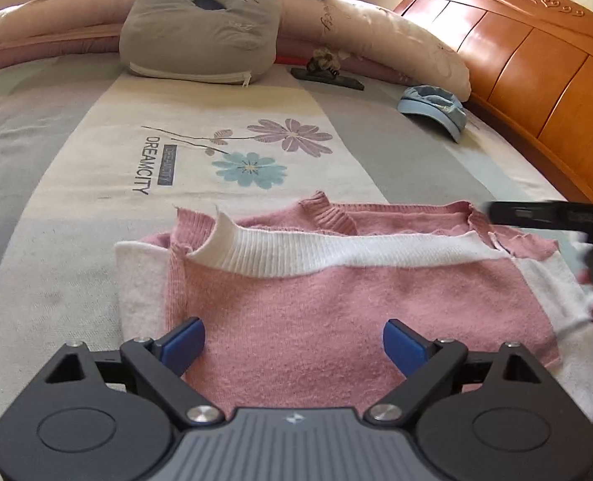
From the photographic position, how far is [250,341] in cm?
15.1

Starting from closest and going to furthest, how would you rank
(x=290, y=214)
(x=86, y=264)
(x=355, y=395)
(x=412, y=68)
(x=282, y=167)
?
(x=355, y=395), (x=86, y=264), (x=290, y=214), (x=282, y=167), (x=412, y=68)

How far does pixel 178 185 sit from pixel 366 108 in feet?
1.376

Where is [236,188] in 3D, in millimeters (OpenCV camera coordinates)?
(-53, -47, 273)

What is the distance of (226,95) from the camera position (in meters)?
0.434

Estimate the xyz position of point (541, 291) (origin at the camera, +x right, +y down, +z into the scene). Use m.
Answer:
(0.247, 0.049, 0.239)

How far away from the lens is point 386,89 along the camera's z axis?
0.720m

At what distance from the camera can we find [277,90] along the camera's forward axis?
502 mm

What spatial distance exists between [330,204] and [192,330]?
0.632 feet

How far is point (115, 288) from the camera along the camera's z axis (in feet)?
0.547

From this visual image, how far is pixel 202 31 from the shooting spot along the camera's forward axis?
434mm

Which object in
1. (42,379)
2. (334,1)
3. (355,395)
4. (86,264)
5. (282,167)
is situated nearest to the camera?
(42,379)

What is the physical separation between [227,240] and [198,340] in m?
0.070

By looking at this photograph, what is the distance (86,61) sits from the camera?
486 millimetres

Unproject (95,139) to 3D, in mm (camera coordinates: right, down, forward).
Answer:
(-218, -112, 274)

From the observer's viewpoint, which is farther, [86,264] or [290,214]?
[290,214]

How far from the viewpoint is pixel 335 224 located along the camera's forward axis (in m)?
0.248

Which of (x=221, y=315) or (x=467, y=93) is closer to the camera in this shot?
(x=221, y=315)

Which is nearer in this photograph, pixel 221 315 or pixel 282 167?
pixel 221 315

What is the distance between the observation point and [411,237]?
0.785 feet

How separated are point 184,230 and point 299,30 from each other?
67.6 centimetres

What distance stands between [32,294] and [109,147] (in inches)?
7.25

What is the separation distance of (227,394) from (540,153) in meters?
1.020
